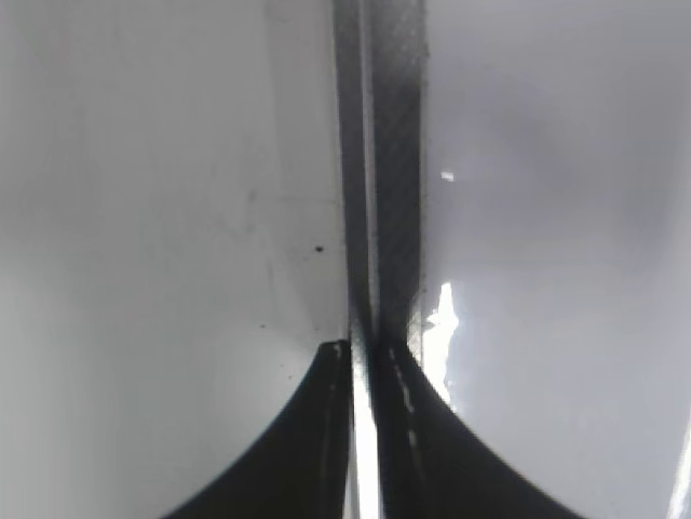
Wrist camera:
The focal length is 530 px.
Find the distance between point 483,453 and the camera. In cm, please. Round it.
8 centimetres.
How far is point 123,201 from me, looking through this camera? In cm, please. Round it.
10 centimetres.
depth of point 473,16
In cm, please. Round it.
9 centimetres.
